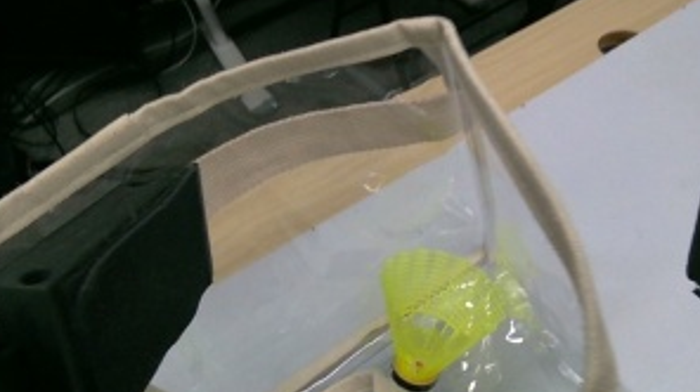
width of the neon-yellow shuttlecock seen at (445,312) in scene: 6.0 centimeters
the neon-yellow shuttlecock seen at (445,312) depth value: 25.9 centimeters
